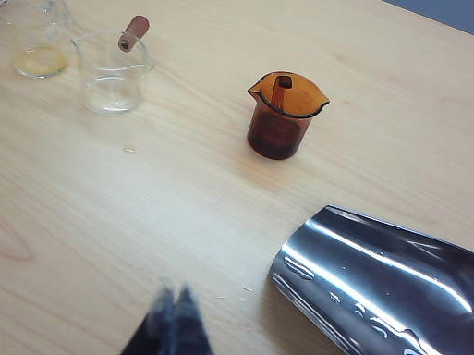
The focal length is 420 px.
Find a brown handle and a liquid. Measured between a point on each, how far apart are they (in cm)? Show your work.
Brown handle: pixel (138, 27), depth ≈ 42.1 cm
Liquid: pixel (41, 61), depth ≈ 42.8 cm
Difference across the image ≈ 10.5 cm
Depth difference = 42.8 - 42.1 = 0.7 cm
Straight-line distance = sqrt(difference across the image^2 + depth difference^2) = sqrt(10.5^2 + 0.7^2) = 10.5 cm
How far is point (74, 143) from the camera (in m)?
0.364
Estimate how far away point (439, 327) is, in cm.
28.0
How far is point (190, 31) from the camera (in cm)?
51.0
